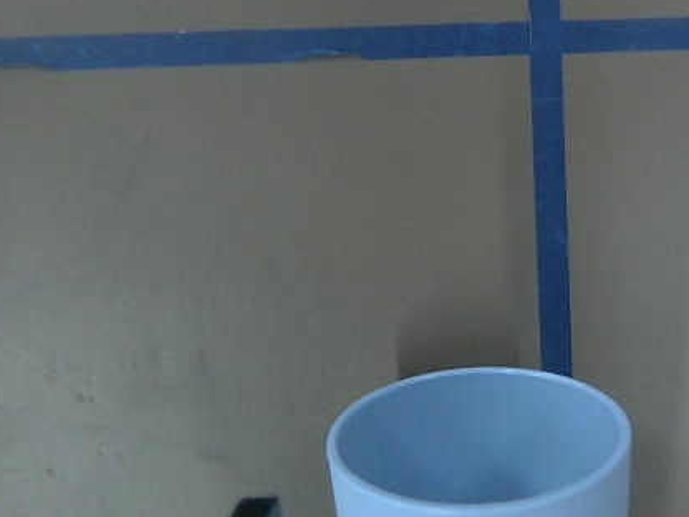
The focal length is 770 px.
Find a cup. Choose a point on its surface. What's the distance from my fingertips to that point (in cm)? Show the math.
Where the fingertips would meet: pixel (514, 509), depth ≈ 16.0 cm
Cup: pixel (481, 479), depth ≈ 23.5 cm
Forward = object depth − fingertip depth = 23.5 − 16.0 = 7.5 cm
Right of the fingertips ≈ -0.5 cm
Down from the fingertips ≈ 1.8 cm
Distance = √(forward² + right² + down²) = √(7.5² + (-0.5)² + 1.8²) = 7.7 cm
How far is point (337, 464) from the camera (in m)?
0.186
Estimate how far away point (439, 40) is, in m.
0.230
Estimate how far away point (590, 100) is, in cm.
23.5
